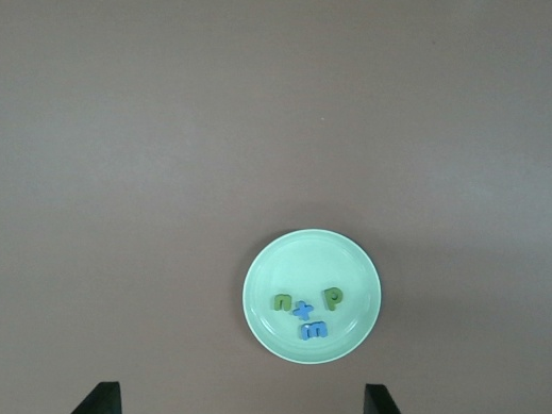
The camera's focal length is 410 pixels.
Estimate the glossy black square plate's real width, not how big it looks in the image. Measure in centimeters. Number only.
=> Not in view.
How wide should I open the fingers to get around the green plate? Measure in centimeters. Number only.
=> 20.1
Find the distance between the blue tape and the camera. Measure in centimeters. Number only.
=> Not in the image.
